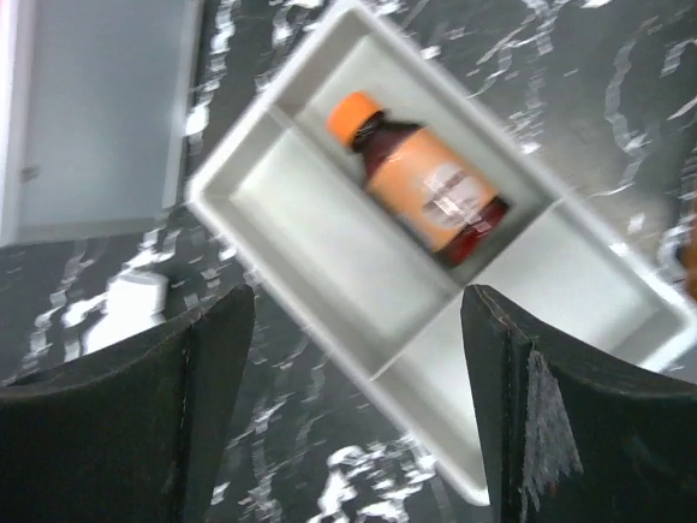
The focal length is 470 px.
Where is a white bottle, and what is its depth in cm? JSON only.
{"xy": [135, 303], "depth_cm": 28.2}
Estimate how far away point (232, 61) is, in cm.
29.0
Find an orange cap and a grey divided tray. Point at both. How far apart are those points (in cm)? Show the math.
Orange cap: pixel (359, 107), depth ≈ 23.7 cm
Grey divided tray: pixel (279, 191), depth ≈ 28.7 cm
Offset across the image ≈ 6.3 cm
Depth offset = 28.7 − 23.7 = 5.0 cm
Total distance = √(offset across the image² + depth offset²) = √(6.3² + 5.0²) = 8.0 cm
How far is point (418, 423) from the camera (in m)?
0.25
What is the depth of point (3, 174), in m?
0.19
